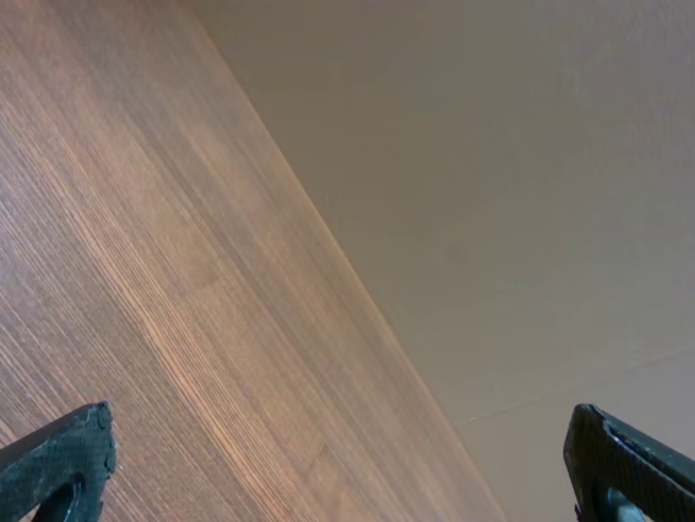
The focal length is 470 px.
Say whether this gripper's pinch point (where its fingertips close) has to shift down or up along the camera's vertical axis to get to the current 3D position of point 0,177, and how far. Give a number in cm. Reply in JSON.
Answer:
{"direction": "up", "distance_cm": 8.0}

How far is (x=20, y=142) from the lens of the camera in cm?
28.1

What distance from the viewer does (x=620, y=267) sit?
565 mm

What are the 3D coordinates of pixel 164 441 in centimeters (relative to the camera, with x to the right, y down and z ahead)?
(-10.4, 10.3, 26.5)

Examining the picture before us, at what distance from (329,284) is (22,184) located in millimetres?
345

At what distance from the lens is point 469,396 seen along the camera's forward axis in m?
0.660

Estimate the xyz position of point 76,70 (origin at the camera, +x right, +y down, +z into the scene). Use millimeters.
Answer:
(-210, -147, 358)

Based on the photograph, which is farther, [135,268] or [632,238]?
[632,238]

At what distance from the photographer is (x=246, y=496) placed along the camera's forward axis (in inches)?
11.70

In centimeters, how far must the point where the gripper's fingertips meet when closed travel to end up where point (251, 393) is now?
27.2

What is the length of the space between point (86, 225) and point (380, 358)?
38.1cm

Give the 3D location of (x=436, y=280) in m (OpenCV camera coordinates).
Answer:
(0.119, 0.026, 0.629)

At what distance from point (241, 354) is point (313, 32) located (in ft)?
1.396

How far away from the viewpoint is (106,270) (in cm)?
29.0

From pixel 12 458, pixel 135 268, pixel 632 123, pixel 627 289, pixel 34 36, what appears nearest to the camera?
pixel 12 458

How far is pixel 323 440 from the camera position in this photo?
400mm

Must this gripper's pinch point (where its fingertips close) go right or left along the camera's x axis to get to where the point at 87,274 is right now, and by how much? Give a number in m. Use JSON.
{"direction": "left", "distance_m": 0.152}

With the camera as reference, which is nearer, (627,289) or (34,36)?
(34,36)

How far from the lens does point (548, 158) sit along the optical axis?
55.5cm

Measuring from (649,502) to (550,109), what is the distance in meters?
0.548

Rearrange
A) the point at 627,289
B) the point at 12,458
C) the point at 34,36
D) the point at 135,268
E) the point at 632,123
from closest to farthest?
the point at 12,458 → the point at 135,268 → the point at 34,36 → the point at 632,123 → the point at 627,289

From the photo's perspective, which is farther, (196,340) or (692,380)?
(692,380)

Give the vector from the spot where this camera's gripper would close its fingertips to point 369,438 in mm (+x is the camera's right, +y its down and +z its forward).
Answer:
(24, 142, 371)

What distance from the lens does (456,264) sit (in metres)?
0.617

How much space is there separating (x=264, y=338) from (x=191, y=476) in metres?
0.141

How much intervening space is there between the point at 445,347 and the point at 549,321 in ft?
0.457

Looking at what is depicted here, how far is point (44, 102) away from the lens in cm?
31.3
